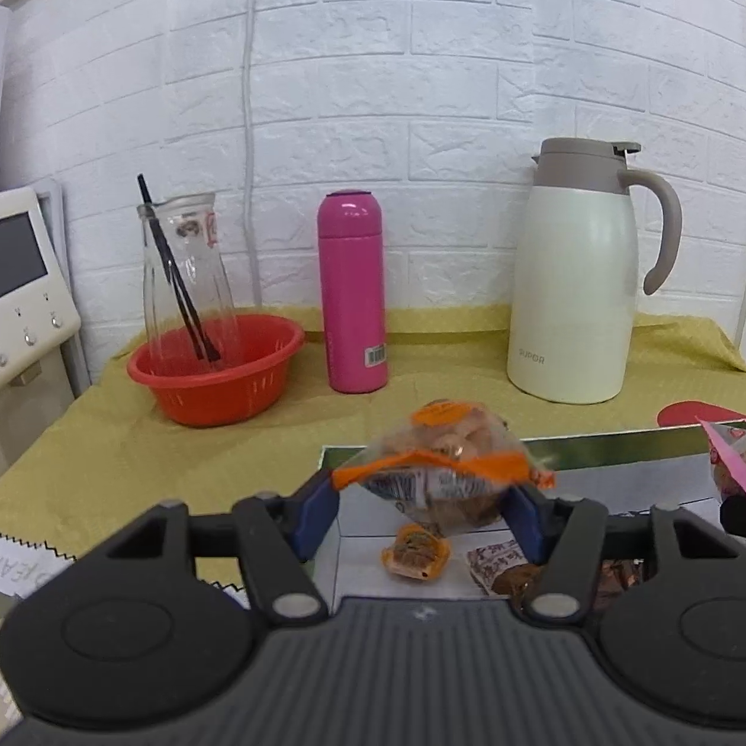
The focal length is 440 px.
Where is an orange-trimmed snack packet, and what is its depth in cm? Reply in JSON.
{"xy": [449, 466], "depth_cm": 12.4}
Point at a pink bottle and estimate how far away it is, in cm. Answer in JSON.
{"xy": [350, 215], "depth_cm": 38.4}
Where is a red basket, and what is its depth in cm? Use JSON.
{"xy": [225, 396], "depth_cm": 35.4}
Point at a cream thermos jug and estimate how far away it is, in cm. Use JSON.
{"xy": [577, 250], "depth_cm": 37.9}
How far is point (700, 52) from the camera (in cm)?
38.1
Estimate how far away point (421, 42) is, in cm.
38.8
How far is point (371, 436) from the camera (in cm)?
36.5
